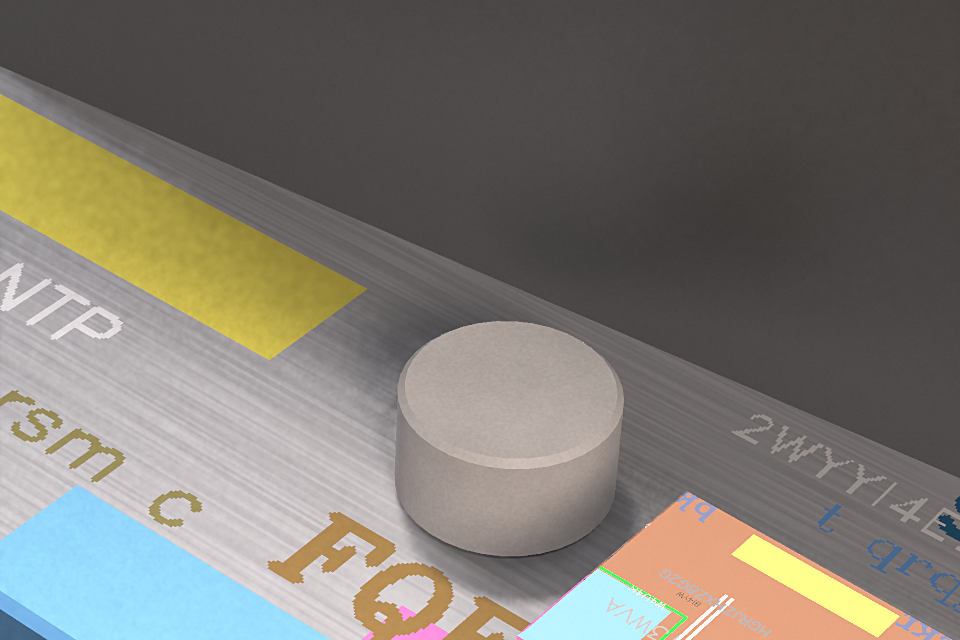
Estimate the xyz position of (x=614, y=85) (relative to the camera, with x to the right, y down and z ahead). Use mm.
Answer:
(26, -45, 546)

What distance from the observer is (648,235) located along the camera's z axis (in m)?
0.562

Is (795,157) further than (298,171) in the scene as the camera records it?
No

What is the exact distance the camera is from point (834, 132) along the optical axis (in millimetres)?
522

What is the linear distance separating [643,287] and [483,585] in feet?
0.266

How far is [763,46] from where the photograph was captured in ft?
1.709

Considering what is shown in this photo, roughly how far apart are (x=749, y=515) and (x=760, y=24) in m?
0.094

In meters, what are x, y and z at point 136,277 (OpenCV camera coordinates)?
(-0.072, -0.009, 0.587)

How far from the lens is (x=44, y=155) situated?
62.0 cm

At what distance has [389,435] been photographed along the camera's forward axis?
552 millimetres

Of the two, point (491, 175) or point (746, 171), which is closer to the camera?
point (746, 171)

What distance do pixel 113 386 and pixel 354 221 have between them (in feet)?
0.241

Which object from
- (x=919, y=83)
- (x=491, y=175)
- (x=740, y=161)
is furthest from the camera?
(x=491, y=175)

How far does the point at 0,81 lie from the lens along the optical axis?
2.104 feet

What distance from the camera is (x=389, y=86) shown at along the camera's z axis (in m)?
0.580

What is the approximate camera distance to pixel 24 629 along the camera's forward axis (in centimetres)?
51.1

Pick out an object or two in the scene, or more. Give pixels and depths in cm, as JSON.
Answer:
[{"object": "cylinder", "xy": [507, 438], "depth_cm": 51.6}]

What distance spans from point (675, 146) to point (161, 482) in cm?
11.8
